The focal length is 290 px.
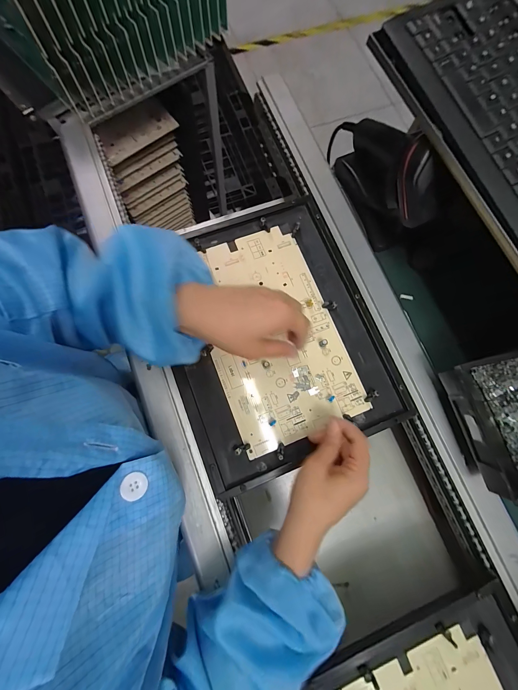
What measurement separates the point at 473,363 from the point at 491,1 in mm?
361

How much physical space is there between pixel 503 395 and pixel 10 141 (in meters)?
1.66

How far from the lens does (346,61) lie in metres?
1.28

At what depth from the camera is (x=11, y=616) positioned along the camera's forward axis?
141mm

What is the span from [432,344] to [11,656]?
1.518ft

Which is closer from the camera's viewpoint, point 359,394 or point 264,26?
point 359,394

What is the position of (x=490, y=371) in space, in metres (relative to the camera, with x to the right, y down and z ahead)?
(0.293, 0.034, 0.361)

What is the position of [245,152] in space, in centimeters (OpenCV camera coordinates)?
(-5.5, -78.2, 116.1)

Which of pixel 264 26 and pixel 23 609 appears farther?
pixel 264 26

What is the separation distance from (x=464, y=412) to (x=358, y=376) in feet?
0.40

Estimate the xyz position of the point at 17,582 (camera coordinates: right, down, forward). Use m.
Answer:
(-0.127, 0.125, 0.149)

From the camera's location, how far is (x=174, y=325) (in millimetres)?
256

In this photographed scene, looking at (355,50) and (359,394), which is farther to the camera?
(355,50)

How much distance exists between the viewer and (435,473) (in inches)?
14.82

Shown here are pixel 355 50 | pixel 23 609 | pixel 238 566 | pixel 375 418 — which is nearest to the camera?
pixel 23 609

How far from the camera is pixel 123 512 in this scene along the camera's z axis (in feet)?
0.69

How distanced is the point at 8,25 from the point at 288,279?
53.9 centimetres

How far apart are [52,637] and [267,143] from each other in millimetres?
1368

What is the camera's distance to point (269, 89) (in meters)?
0.46

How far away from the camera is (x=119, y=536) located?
0.668ft

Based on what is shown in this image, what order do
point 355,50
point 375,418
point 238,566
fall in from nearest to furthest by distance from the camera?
point 238,566, point 375,418, point 355,50

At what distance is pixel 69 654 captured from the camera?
16.5cm

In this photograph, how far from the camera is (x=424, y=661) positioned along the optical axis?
0.32m
